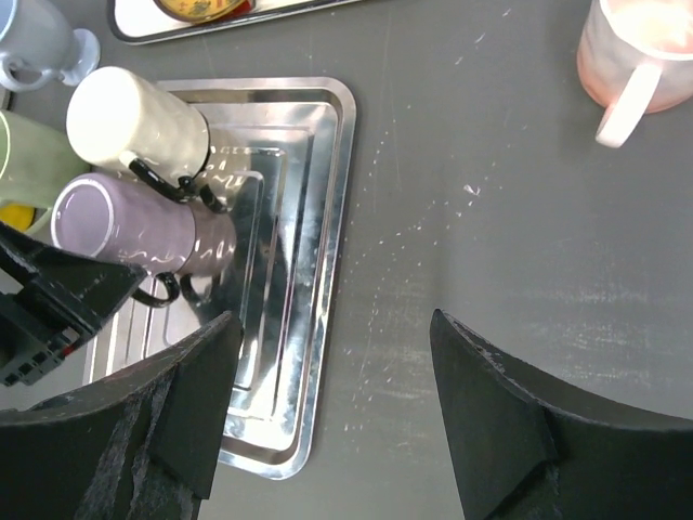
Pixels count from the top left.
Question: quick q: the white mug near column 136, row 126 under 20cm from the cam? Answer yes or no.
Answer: No

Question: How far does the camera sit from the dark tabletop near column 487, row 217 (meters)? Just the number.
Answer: 0.327

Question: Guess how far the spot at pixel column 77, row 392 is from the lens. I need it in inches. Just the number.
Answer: 3.1

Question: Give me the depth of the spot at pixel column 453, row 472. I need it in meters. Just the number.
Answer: 0.325

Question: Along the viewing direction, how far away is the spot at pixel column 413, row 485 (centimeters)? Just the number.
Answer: 33.4

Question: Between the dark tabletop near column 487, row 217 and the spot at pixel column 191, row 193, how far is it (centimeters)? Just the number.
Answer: 25.9

